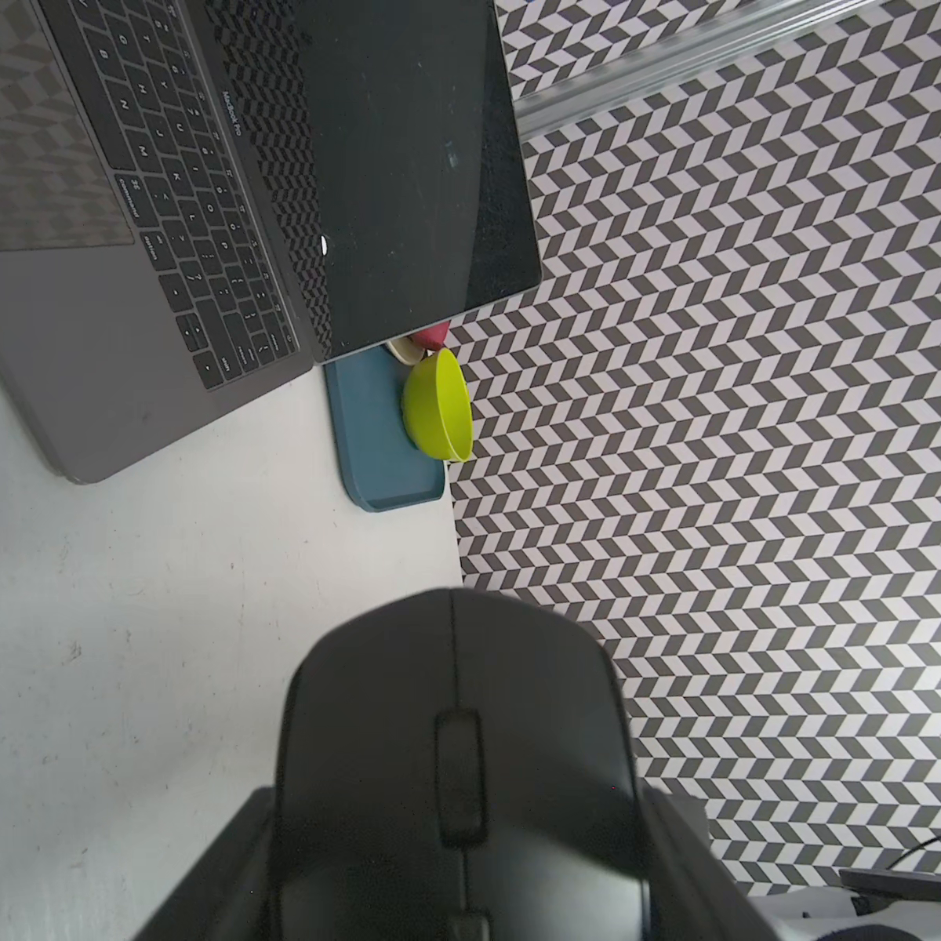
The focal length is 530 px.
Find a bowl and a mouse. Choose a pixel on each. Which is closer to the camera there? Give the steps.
Bowl: at (434, 403), depth ≈ 55.1 cm
Mouse: at (496, 671), depth ≈ 8.6 cm
Depths: 8.6 < 55.1
Closer to the camera: mouse
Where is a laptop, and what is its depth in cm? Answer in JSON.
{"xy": [146, 230], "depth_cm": 26.8}
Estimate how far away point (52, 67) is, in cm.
22.8
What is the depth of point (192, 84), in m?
0.304
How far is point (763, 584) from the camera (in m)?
0.646
